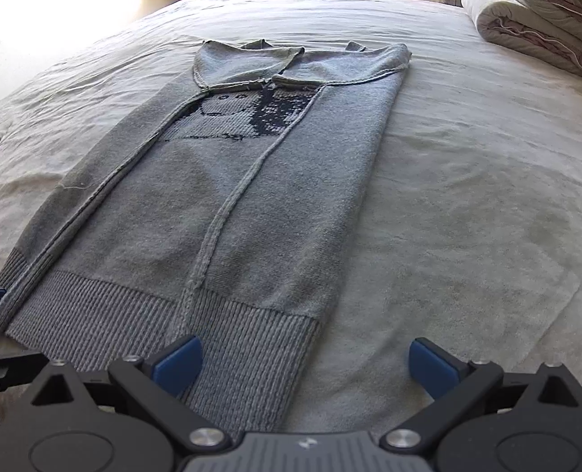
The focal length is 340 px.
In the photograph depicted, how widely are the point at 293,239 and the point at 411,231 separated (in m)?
0.08

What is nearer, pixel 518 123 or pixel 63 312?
pixel 63 312

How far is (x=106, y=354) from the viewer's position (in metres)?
0.15

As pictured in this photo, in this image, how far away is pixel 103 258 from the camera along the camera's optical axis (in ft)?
0.67

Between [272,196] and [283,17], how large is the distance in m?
0.80

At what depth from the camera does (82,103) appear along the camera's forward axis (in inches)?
18.59

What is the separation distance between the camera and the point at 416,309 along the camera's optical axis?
16.7cm

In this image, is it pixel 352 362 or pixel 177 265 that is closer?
pixel 352 362

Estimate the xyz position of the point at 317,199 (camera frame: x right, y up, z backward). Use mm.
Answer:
(17, 24, -217)

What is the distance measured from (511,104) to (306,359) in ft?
1.37

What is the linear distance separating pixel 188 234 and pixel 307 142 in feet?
0.40

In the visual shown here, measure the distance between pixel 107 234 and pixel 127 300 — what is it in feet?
0.22

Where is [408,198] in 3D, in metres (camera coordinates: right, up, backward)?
(0.084, 0.028, -0.230)

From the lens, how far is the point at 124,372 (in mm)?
78

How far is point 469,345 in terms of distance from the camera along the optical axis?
0.15m

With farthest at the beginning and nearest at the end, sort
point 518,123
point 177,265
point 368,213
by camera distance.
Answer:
point 518,123 → point 368,213 → point 177,265

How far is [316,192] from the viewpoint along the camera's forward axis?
8.77 inches

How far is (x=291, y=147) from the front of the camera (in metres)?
0.26

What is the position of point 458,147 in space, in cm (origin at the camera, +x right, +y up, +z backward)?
(15.0, 8.3, -27.0)

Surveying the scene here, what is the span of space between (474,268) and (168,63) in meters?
0.61

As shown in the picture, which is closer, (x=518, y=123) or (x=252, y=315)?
(x=252, y=315)

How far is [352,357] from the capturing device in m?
0.15

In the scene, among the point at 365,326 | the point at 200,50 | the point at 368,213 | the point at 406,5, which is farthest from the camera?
the point at 406,5
